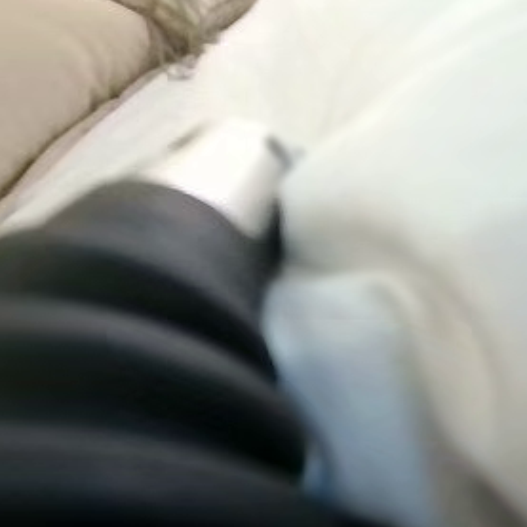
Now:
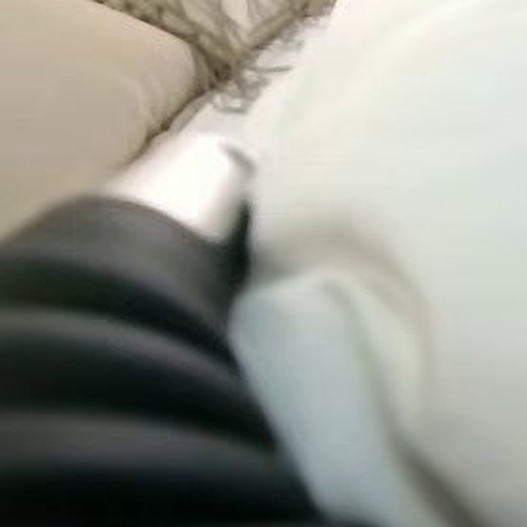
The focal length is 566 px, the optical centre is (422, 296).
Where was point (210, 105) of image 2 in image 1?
[164, 75]
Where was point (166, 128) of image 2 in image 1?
[115, 96]
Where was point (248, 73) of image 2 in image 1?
[206, 45]
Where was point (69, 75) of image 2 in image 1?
[8, 38]
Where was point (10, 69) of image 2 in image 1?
out of view
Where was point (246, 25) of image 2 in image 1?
[206, 0]
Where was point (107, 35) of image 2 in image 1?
[54, 5]
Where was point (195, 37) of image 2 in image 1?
[150, 10]
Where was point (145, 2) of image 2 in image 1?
out of view
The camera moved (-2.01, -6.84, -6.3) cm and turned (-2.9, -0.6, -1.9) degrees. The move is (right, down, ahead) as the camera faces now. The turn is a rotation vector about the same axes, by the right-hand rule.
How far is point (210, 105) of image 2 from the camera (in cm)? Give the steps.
Same point in image 1: (164, 75)
Lens distortion: small
With the camera's turn undone = (164, 75) rotated by (2.9, 0.6, 1.9) degrees = (174, 34)
Shift in y = 34 - 105 = -71 px
Pixels from centre = 34 - 296 = -262 px
Depth = (focal length * move down - pixels from centre * move ahead) / shift = (566 * (-6.84) - (-262) * (-6.3)) / (-71) = (-3871.44 - 1650.6) / (-71) = -5522.04 / (-71) = 77.8 cm
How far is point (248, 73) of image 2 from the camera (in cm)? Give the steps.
Same point in image 1: (206, 45)
Lens distortion: small
With the camera's turn undone = (206, 45) rotated by (2.9, 0.6, 1.9) degrees = (217, 4)
Shift in y = 4 - 73 = -69 px
Pixels from centre = 4 - 296 = -292 px
Depth = (focal length * move down - pixels from centre * move ahead) / shift = (566 * (-6.84) - (-292) * (-6.3)) / (-69) = (-3871.44 - 1839.6) / (-69) = -5711.04 / (-69) = 82.8 cm
